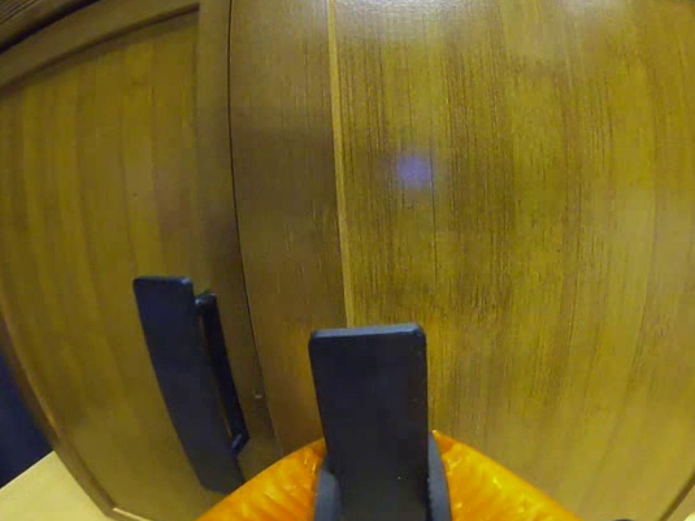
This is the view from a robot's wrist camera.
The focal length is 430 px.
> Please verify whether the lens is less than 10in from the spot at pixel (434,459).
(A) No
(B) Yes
(B) Yes
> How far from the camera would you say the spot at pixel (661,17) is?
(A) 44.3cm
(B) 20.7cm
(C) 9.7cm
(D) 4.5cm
(C) 9.7cm
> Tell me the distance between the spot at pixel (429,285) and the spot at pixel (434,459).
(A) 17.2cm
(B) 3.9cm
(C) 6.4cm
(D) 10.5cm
(C) 6.4cm
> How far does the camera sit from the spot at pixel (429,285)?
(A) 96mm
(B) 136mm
(B) 136mm
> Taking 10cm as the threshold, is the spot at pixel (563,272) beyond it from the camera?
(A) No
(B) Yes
(B) Yes
